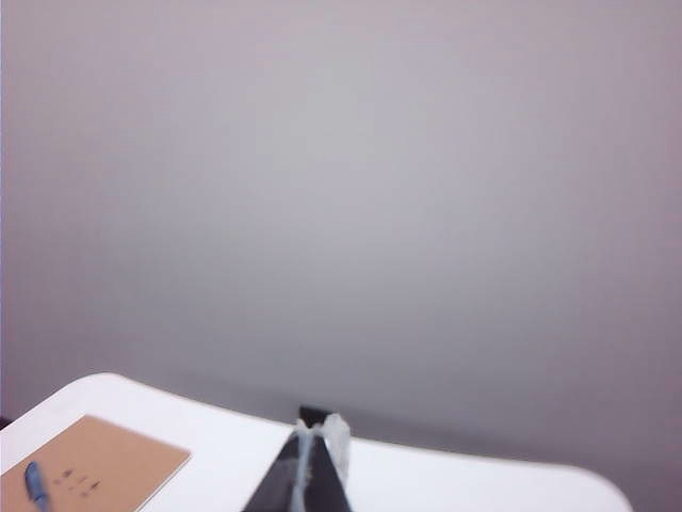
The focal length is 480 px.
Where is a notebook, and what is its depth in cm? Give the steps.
Location: (97, 469)
Edges: (19, 464), (184, 464)
Size in the image = 184 − 19 = 165 px
Real size ≈ 19.3 cm
Distance from the camera = focal length × real size ÷ size in the image = 480 × 19.3 ÷ 165 = 56.1 cm
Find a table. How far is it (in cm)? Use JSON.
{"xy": [448, 481], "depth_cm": 50.8}
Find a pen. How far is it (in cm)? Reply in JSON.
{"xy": [34, 485], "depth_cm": 51.6}
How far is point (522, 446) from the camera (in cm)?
87.5
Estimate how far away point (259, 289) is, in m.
0.976
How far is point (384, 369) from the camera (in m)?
0.933
